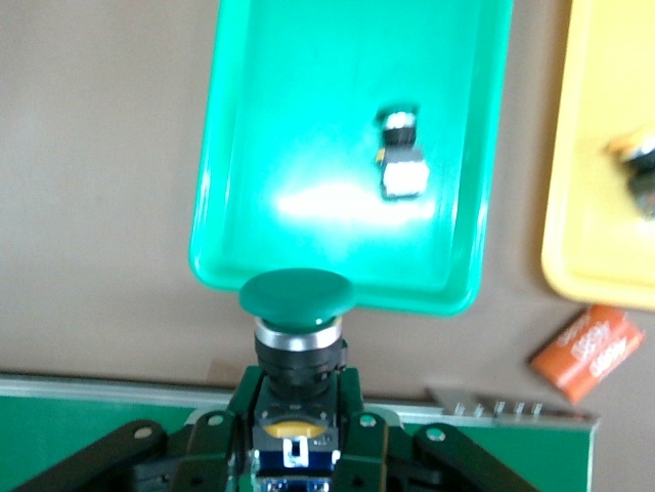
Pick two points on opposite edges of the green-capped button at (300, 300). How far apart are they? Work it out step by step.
Real span ≈ 3.9 cm
Opposite edges: (238, 300), (353, 300)
Apparent span = 353 − 238 = 115 px
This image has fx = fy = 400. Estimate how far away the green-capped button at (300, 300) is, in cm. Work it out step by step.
Depth = focal length × real span ÷ apparent span = 400 × 3.9 ÷ 115 = 13.6 cm
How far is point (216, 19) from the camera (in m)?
0.365
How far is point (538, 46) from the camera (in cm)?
36.0
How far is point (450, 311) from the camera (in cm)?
33.9
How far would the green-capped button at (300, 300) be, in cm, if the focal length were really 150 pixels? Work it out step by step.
Depth = focal length × real span ÷ apparent span = 150 × 3.9 ÷ 115 = 5.1 cm
